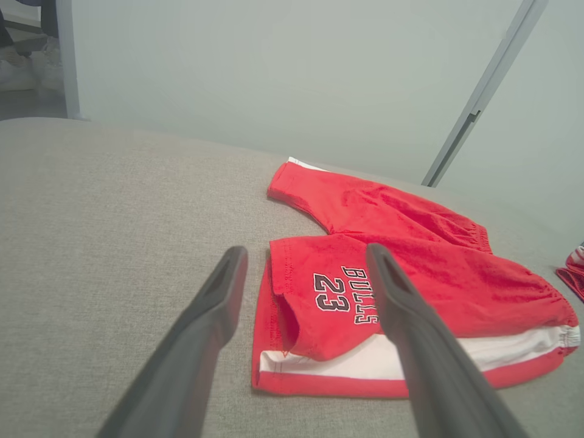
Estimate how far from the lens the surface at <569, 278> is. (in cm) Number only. 39.4
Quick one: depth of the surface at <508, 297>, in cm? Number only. 27.9
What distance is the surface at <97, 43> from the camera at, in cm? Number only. 64.9
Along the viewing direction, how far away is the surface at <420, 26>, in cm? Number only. 67.5
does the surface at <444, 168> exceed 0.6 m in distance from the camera Yes
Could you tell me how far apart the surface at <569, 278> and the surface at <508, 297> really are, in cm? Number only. 21.9
